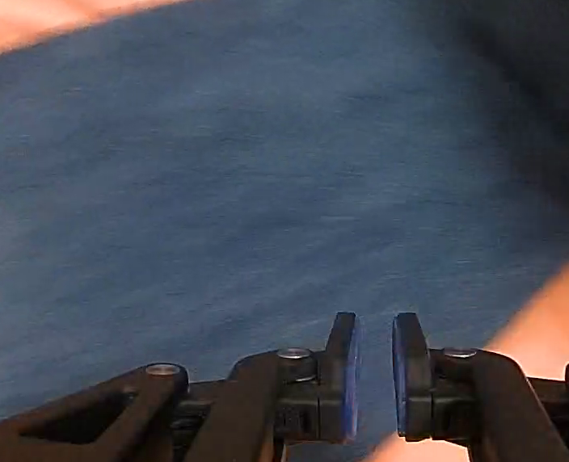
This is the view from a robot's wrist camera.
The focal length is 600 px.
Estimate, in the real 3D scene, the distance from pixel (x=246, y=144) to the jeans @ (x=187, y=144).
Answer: 0.028 m.
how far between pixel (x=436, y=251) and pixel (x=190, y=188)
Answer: 0.112 m.
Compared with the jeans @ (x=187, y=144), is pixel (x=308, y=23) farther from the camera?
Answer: Yes.
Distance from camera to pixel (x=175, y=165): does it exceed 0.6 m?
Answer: No.
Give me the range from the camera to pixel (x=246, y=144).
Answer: 0.275 m.
